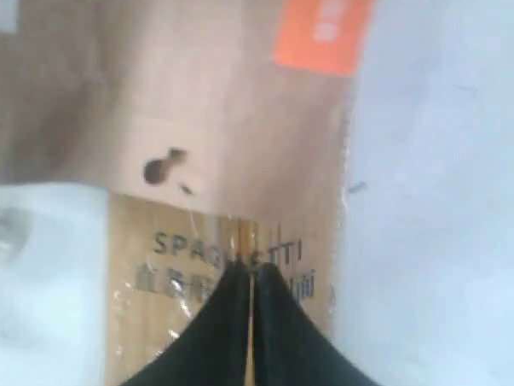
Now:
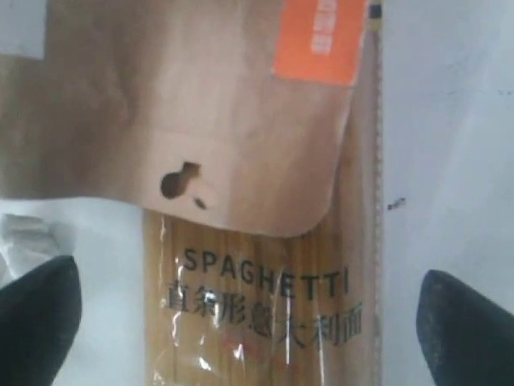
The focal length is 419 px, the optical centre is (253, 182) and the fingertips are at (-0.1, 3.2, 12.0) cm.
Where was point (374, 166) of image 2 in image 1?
[341, 151]
